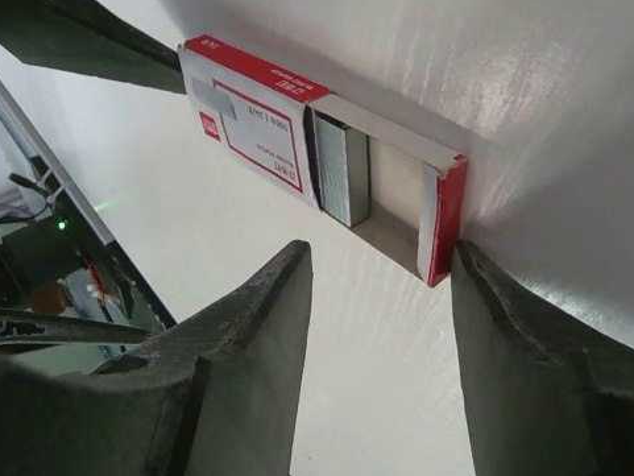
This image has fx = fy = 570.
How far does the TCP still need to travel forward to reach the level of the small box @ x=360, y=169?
20 mm
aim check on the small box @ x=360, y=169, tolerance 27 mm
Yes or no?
yes
